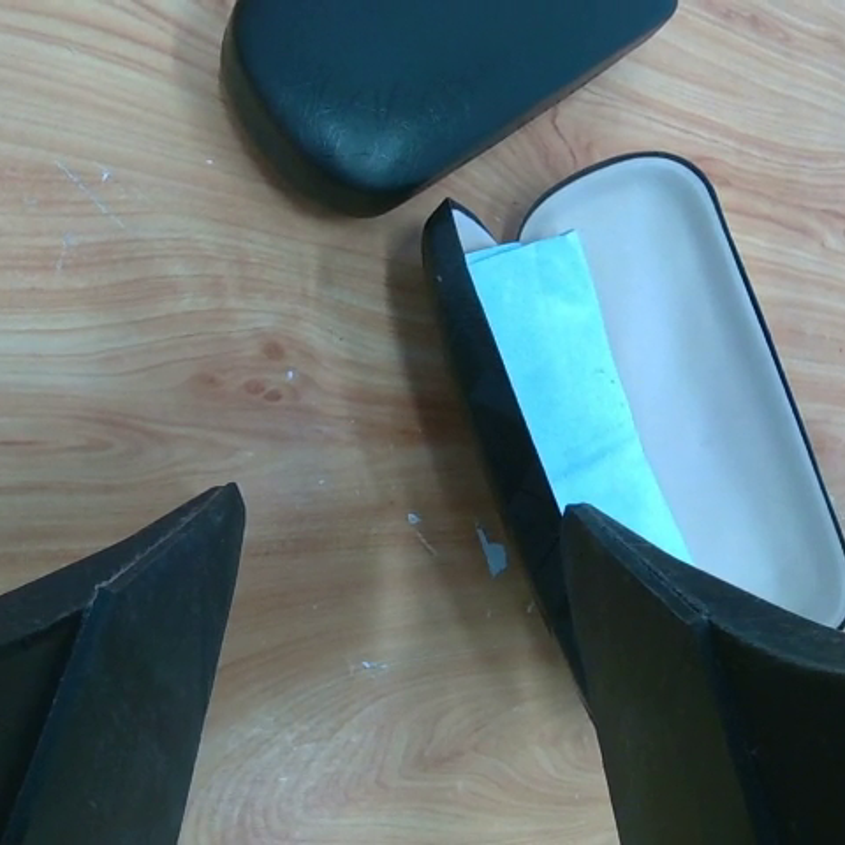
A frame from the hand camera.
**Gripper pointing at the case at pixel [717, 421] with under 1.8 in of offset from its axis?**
No.

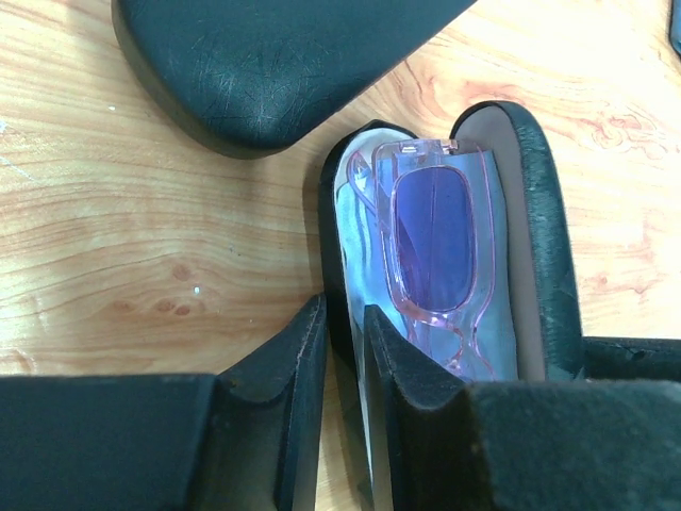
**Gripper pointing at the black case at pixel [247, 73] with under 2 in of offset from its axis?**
No.

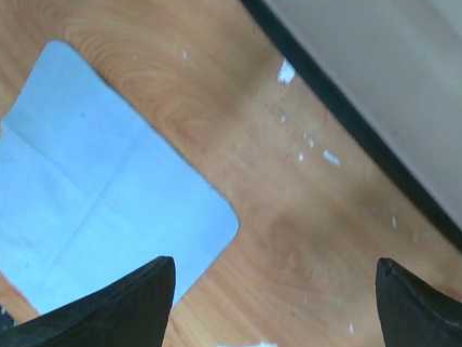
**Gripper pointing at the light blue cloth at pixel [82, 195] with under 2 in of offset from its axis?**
No.

